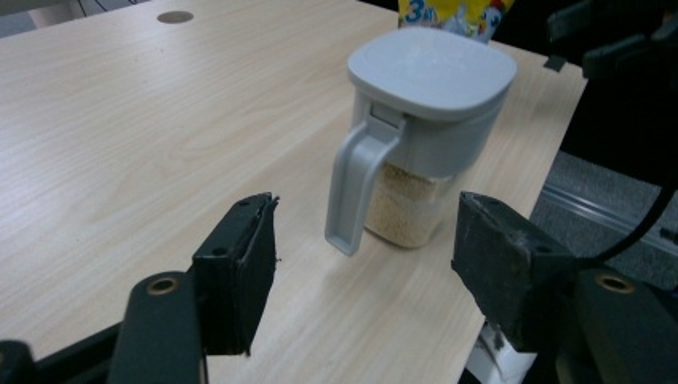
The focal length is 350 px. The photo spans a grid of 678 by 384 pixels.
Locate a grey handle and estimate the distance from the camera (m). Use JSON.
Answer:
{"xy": [357, 188], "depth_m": 0.176}

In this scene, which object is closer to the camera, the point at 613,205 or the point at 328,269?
the point at 328,269

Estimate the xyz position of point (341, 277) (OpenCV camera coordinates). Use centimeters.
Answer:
(0.1, 5.4, 21.9)

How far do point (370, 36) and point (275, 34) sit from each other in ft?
0.434

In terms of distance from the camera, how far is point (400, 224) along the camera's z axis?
0.221 meters

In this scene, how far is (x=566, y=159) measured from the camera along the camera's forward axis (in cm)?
131.4

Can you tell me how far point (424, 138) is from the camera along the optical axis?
170 mm

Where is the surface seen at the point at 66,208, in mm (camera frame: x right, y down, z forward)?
(-191, 11, 241)

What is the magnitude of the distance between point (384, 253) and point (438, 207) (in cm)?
4.9

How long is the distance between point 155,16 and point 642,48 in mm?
564

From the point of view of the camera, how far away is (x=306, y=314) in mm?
200

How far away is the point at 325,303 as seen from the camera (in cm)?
20.5

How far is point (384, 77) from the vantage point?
0.164 meters

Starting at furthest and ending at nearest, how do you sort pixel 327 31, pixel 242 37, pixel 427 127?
pixel 327 31 > pixel 242 37 > pixel 427 127

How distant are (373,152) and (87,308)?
18.1 cm

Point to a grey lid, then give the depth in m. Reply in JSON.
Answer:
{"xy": [432, 71], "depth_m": 0.172}

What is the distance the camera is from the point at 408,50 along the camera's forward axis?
0.186 m

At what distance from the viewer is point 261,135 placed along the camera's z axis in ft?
1.029

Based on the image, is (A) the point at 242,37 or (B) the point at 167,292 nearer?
(B) the point at 167,292
